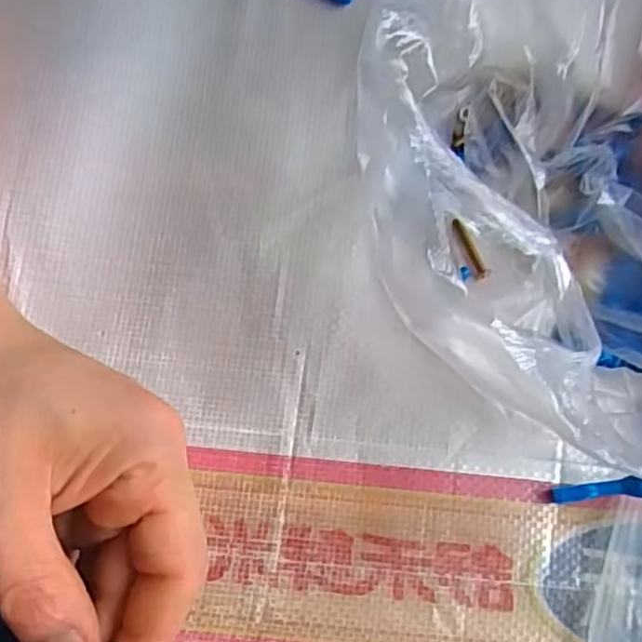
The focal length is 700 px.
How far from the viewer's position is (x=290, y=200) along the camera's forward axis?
28.4 cm

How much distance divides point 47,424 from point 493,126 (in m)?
0.179

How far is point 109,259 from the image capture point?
27.3cm

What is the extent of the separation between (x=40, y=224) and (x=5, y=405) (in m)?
0.108

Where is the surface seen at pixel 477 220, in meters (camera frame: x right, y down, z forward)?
(0.051, -0.032, 0.235)

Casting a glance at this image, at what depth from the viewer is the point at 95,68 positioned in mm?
295

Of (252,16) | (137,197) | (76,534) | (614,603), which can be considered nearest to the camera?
(76,534)

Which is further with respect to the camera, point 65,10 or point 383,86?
point 65,10

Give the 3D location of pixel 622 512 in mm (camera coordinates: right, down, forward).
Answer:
(112, 72, 263)

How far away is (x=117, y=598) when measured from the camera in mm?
200

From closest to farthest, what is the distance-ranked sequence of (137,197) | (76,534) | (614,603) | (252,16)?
(76,534) → (614,603) → (137,197) → (252,16)

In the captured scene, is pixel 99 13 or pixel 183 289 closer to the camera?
pixel 183 289

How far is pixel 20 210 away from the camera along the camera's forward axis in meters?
0.270

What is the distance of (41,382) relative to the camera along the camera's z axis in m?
0.191

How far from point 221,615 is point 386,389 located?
102 millimetres

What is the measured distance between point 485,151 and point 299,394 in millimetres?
112

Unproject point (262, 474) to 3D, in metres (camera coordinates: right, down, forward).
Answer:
(-0.022, 0.057, 0.257)

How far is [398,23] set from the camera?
9.73 inches

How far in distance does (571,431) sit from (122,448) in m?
0.127

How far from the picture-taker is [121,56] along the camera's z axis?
0.979ft

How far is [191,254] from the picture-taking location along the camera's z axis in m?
0.277

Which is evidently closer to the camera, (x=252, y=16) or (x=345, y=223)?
(x=345, y=223)

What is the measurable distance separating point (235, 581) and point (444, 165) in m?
0.157
